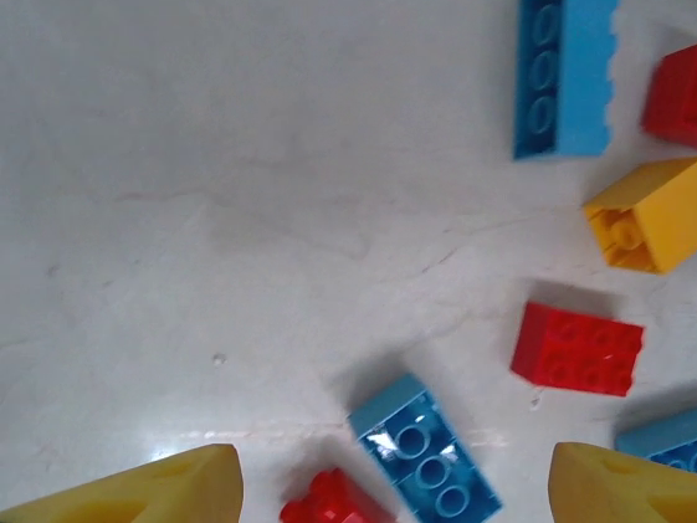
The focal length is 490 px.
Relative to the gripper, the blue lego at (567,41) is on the right.
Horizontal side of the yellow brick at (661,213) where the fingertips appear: left
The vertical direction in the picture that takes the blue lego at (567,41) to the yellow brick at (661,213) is down.
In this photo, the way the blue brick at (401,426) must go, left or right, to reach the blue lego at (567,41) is right.
